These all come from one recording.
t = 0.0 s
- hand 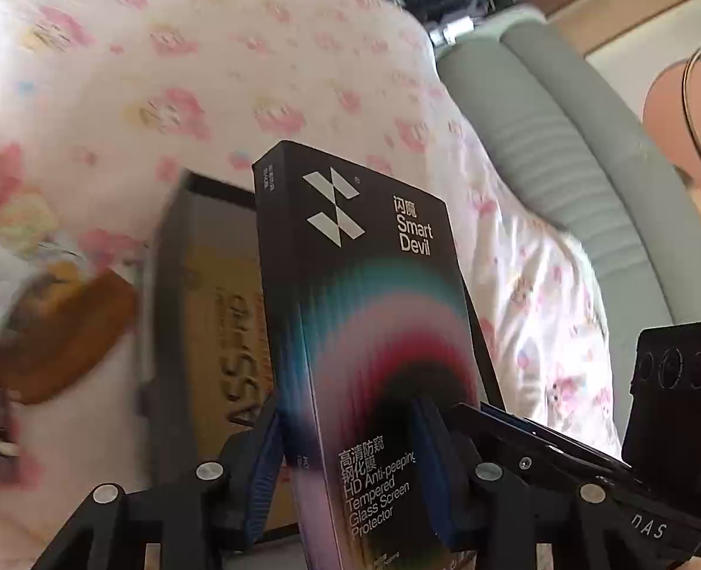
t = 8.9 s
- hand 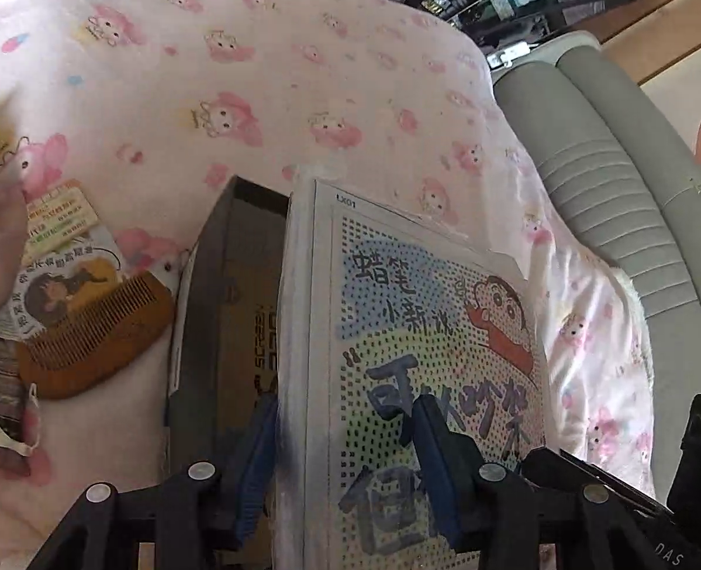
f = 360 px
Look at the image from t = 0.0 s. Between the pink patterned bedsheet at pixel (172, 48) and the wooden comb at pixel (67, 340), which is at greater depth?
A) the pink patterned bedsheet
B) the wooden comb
A
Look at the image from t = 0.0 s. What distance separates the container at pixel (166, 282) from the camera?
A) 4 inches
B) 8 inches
B
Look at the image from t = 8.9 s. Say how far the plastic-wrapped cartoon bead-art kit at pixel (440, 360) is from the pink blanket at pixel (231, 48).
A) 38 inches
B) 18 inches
B
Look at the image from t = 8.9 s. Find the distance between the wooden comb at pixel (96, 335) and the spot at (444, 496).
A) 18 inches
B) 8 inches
B
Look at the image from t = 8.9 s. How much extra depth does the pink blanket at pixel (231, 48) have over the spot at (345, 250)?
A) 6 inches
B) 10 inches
B
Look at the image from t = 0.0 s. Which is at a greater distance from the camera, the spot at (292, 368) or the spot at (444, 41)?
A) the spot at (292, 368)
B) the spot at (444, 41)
B
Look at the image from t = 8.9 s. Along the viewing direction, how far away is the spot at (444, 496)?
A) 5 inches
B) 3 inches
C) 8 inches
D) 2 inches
B
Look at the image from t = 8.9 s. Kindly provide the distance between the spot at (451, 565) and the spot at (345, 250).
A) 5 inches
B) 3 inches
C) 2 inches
A
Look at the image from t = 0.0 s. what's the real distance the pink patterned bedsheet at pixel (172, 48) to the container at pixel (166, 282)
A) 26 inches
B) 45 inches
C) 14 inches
C
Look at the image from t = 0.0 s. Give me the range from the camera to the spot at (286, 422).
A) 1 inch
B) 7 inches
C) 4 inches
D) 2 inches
C
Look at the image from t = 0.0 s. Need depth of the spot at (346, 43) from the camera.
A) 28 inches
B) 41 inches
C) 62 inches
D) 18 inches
A
